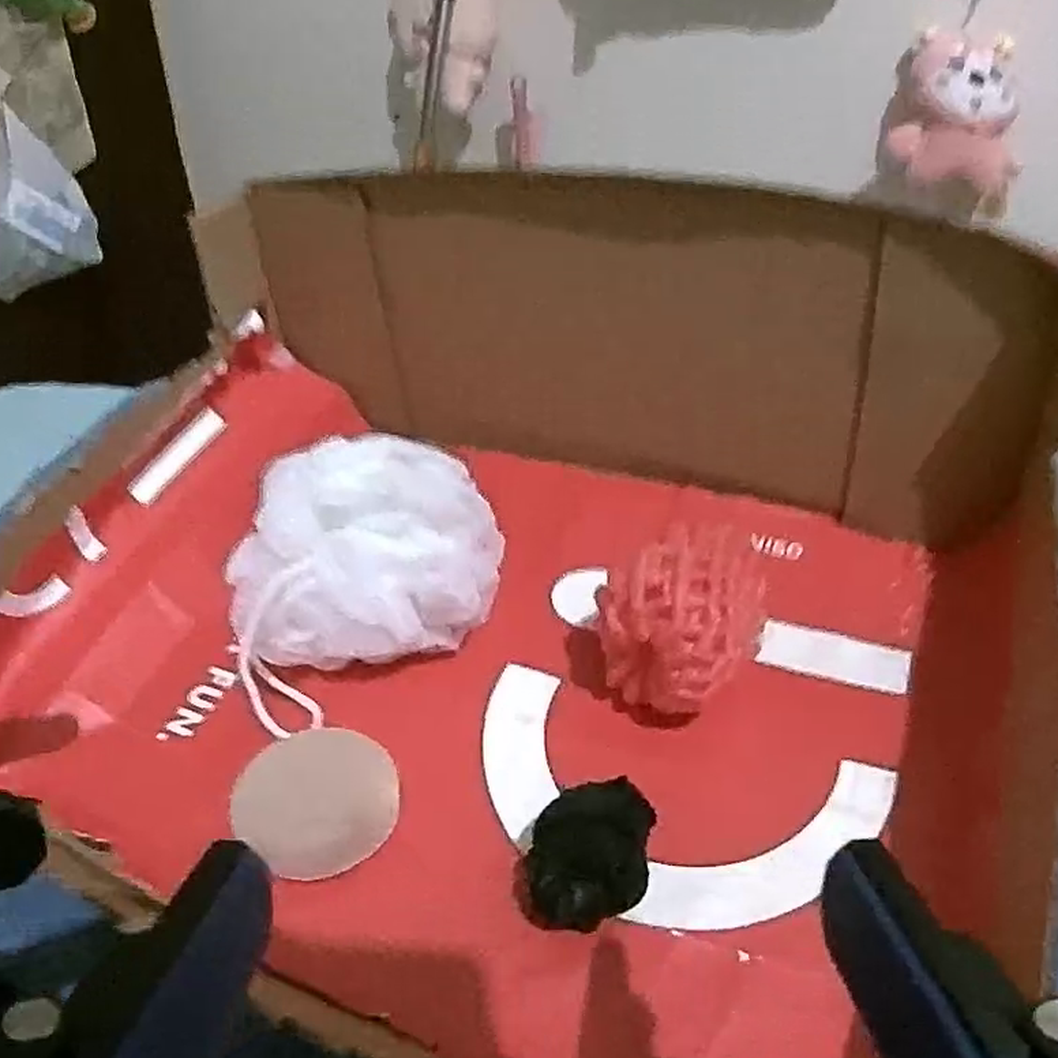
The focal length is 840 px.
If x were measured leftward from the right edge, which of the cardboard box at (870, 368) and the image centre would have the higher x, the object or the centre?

The centre

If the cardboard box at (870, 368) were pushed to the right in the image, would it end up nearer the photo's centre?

No

